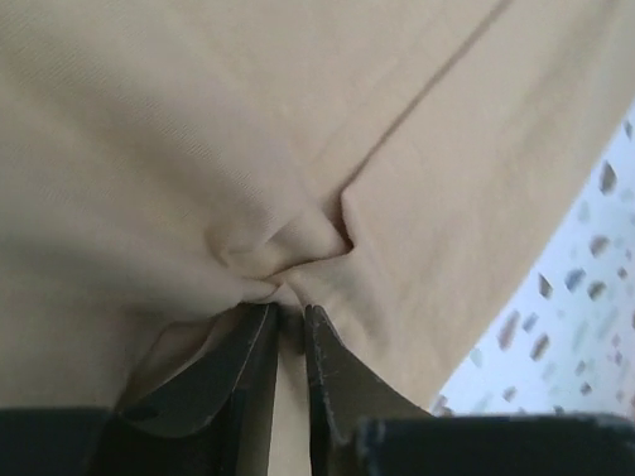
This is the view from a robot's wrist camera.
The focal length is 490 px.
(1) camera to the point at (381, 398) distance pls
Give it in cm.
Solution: Approximately 8.0 cm
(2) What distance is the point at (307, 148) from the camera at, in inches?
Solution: Approximately 5.7 in
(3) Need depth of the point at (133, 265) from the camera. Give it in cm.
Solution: Approximately 11.5 cm
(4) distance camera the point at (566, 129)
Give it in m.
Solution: Approximately 0.219 m
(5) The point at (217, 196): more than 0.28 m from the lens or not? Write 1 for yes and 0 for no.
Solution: 0
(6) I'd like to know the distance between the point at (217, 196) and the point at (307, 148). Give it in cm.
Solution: Approximately 3.3 cm
